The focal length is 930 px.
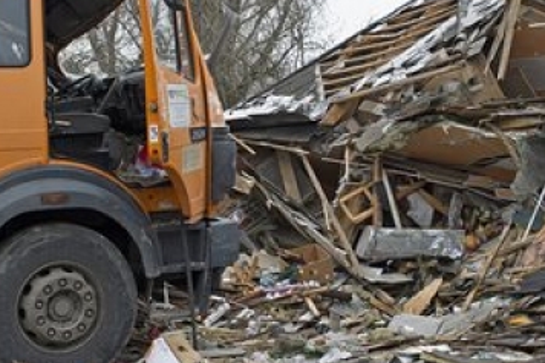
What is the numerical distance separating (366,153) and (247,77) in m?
12.1

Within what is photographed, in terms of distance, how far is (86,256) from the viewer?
6.45 metres

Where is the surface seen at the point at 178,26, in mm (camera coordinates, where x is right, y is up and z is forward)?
(-714, 1173, 7018)

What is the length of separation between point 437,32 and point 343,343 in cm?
626

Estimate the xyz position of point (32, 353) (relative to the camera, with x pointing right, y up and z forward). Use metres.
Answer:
(-1.60, -1.14, 6.35)

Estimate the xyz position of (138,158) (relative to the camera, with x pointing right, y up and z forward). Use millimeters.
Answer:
(-1010, 176, 7060)

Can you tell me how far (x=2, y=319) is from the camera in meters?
6.23

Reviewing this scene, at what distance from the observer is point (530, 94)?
1202 centimetres

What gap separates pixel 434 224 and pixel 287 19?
562 inches

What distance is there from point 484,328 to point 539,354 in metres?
0.74

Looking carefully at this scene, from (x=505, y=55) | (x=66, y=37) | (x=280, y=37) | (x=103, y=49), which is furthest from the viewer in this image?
(x=280, y=37)

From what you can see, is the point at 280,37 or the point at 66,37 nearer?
the point at 66,37

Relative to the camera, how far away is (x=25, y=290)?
20.8ft

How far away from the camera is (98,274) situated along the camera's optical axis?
648 cm

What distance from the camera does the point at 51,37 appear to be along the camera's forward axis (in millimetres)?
7330

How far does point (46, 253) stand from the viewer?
249 inches

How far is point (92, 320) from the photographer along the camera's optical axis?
6509mm

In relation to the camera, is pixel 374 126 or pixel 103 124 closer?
pixel 103 124

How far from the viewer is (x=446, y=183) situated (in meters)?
11.1

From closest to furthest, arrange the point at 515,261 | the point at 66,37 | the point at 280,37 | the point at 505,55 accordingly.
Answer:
the point at 66,37 < the point at 515,261 < the point at 505,55 < the point at 280,37

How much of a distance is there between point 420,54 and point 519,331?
17.2 feet

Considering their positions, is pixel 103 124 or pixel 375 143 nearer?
pixel 103 124

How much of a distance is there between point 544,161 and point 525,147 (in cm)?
22
